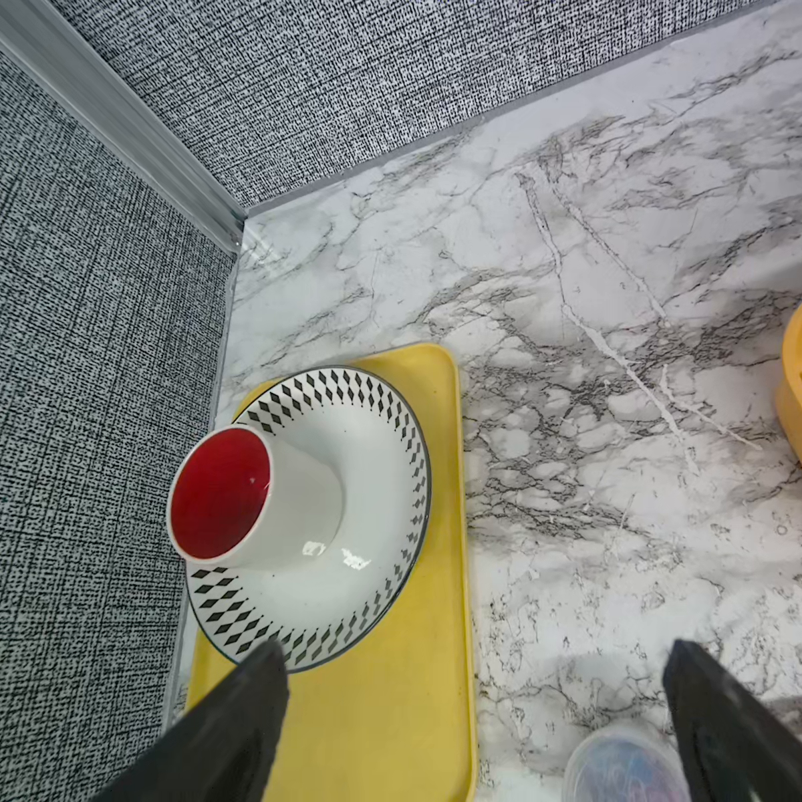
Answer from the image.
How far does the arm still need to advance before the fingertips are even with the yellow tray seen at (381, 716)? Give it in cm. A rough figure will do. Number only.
11
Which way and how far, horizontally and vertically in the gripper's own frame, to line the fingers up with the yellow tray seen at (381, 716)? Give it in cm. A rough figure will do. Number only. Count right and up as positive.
[-6, -20]
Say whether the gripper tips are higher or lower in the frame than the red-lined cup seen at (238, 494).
lower
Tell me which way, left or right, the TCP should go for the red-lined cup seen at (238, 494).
left
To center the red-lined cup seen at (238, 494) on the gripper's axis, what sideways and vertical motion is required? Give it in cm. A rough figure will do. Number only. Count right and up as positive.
[-16, -11]
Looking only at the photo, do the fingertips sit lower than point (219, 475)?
yes
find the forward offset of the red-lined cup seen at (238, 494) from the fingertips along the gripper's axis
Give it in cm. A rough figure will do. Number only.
20
